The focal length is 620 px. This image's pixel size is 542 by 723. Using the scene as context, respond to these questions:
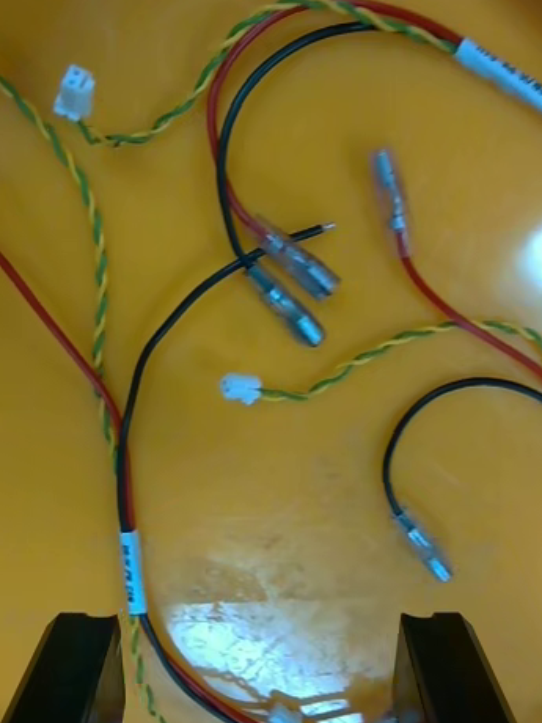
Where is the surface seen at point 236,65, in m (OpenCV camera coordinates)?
(-0.007, -0.058, 0.119)

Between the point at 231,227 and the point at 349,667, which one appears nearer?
the point at 231,227

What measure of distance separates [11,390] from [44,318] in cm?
2.0

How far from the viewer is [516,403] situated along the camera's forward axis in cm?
14.7

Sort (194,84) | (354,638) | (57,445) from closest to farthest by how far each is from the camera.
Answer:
(194,84) → (57,445) → (354,638)

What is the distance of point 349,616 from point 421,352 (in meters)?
0.075

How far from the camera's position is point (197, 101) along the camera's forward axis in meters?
0.121

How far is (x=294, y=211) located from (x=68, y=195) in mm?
47

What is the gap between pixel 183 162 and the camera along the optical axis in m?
0.125

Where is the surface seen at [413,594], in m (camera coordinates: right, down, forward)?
(0.037, 0.061, 0.165)

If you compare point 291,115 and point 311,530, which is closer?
point 291,115

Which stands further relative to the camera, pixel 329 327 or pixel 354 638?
pixel 354 638

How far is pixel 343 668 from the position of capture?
0.174 meters

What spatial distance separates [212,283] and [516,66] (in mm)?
75

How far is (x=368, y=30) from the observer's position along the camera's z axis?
0.117 meters

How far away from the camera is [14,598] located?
6.38 inches

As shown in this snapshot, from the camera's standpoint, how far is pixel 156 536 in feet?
0.514

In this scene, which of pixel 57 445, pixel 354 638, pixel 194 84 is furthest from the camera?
pixel 354 638

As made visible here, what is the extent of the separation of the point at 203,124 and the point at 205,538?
98 millimetres

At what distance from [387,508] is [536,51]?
4.20 inches

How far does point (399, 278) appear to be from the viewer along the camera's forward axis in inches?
5.32

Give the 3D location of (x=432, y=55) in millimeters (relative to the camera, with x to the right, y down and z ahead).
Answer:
(32, -60, 119)

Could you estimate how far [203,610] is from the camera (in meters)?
0.165
